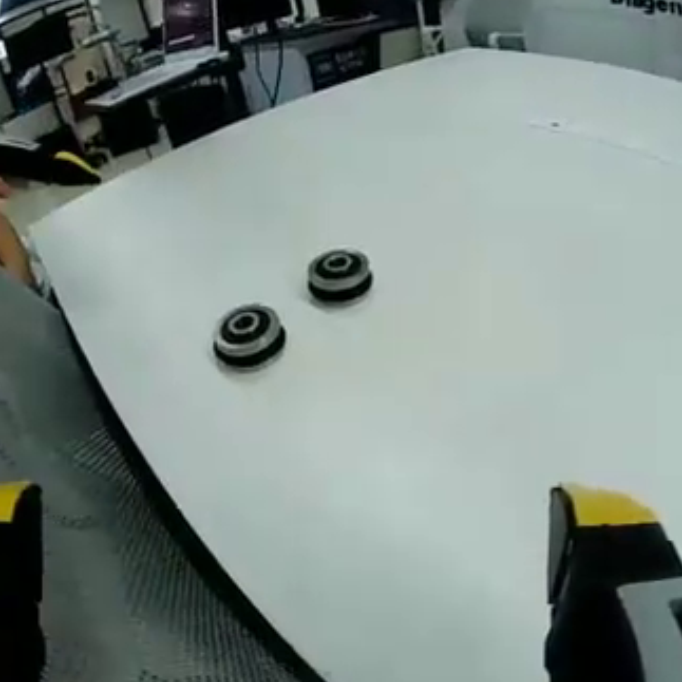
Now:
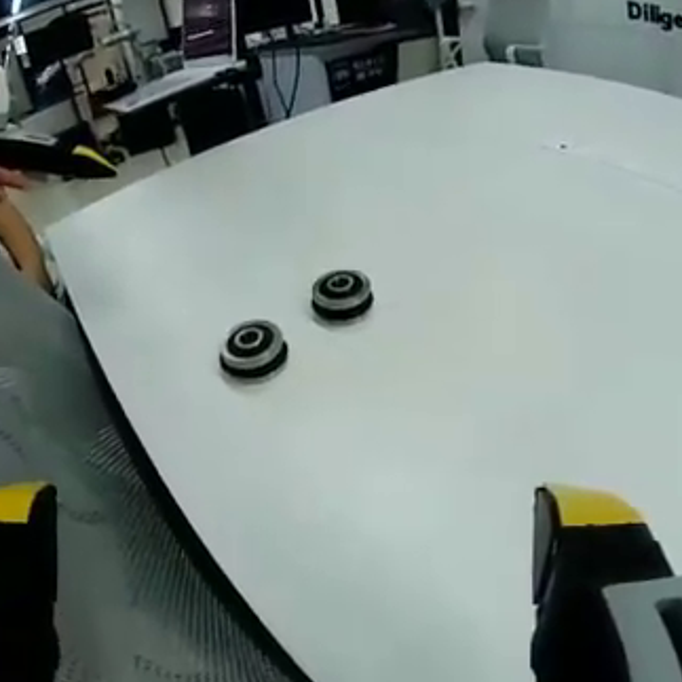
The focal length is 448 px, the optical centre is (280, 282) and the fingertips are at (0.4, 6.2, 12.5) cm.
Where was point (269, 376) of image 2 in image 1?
[266, 363]
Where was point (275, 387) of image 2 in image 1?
[272, 374]
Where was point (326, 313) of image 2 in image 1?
[323, 295]
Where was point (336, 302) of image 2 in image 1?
[334, 283]
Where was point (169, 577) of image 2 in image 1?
[166, 579]
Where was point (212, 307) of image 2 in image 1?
[201, 295]
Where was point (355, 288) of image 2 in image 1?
[353, 267]
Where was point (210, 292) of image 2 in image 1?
[199, 281]
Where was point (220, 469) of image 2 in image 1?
[218, 463]
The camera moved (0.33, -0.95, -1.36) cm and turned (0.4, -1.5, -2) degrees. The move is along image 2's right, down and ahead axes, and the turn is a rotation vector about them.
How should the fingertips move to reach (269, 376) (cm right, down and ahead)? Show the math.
Match in image 1: (266, 363)
Lens distortion: too large to triangulate
Depth ≈ 28.2 cm
Right of the camera = (x - centre x) · depth / focal length = (269 - 280) · 28.2 / 448 = -0.7 cm
Down from the camera = (y - centre y) · depth / focal length = (376 - 282) · 28.2 / 448 = 5.9 cm
From the fingertips = (right, down, depth) - fingertips = (-0.7, 5.9, 28.2) - (0.4, 6.2, 12.5) = (-1.1, -0.3, 15.7) cm
If I closed now, would that point be between the fingertips? no
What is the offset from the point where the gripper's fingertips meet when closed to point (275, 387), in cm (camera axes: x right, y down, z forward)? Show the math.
Match in image 1: (272, 374)
Lens distortion: too large to triangulate
Depth ≈ 27.3 cm
Right of the camera = (x - centre x) · depth / focal length = (275 - 280) · 27.3 / 448 = -0.3 cm
Down from the camera = (y - centre y) · depth / focal length = (387 - 282) · 27.3 / 448 = 6.4 cm
From the fingertips = (right, down, depth) - fingertips = (-0.3, 6.4, 27.3) - (0.4, 6.2, 12.5) = (-0.7, 0.2, 14.8) cm
If I closed now, would that point be between the fingertips? no
